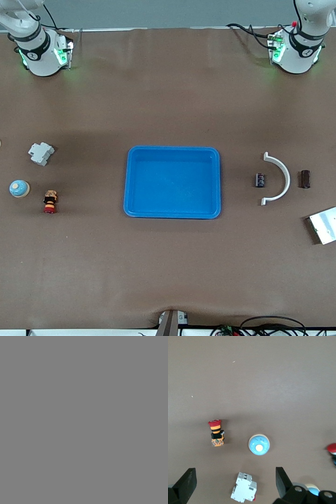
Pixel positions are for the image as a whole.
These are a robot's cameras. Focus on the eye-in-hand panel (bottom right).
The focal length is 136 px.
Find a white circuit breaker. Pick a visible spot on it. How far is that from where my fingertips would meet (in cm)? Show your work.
Where the fingertips would meet: pixel (235, 469), depth ≈ 16.4 cm
White circuit breaker: pixel (244, 488), depth ≈ 41.1 cm
Ahead = object depth - fingertip depth = 41.1 - 16.4 = 24.7 cm
Right of the fingertips ≈ 0.9 cm
Down from the fingertips ≈ 14.7 cm
Distance = √(ahead² + right² + down²) = √(24.7² + 0.9² + 14.7²) = 28.8 cm
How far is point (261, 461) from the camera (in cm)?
43.1
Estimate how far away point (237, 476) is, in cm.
41.5
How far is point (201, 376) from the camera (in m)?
0.413
